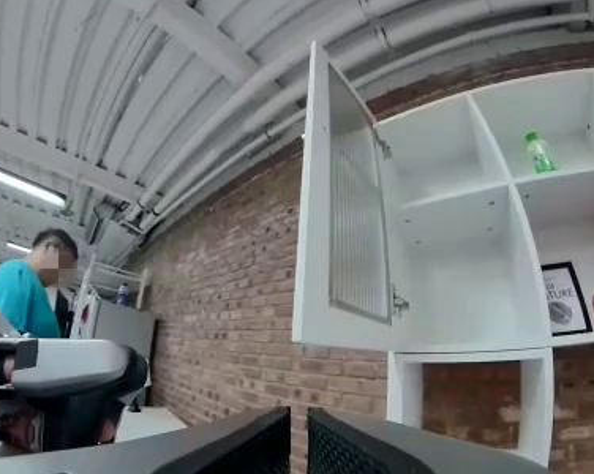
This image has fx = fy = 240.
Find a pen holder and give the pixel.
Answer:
not in frame
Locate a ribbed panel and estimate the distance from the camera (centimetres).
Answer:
[343, 215], 35.2 centimeters
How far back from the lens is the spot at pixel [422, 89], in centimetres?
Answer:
108.4
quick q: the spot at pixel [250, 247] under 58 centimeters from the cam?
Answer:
no
